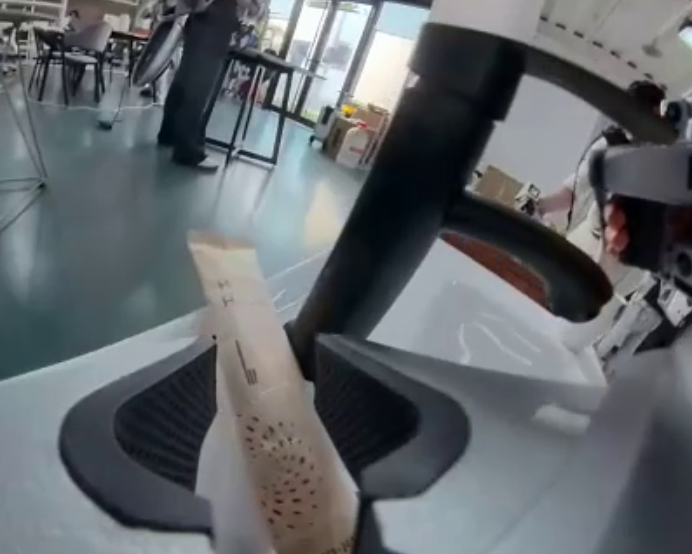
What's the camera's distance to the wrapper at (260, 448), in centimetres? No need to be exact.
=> 11 centimetres.
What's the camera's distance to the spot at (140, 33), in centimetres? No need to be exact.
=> 132 centimetres.
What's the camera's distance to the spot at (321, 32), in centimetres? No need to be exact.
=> 326 centimetres.
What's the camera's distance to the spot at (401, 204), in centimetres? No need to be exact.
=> 10 centimetres.
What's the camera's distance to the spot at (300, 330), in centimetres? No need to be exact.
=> 15 centimetres.
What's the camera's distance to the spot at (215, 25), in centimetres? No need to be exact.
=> 80 centimetres.
